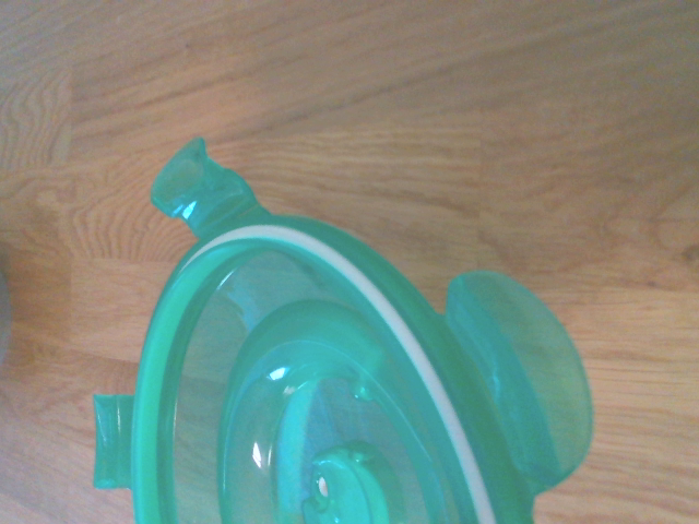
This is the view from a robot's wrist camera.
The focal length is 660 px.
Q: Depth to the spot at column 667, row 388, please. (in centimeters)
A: Around 16.9 cm.
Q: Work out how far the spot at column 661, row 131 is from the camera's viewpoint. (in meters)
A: Approximately 0.165 m.
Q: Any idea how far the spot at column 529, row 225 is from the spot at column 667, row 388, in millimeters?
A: About 55 mm apart.
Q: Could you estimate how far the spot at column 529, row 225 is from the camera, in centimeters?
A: Roughly 18.9 cm from the viewpoint.
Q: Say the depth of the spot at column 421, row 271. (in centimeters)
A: Close to 21.2 cm.
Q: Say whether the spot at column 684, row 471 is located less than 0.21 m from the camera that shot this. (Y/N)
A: Y.
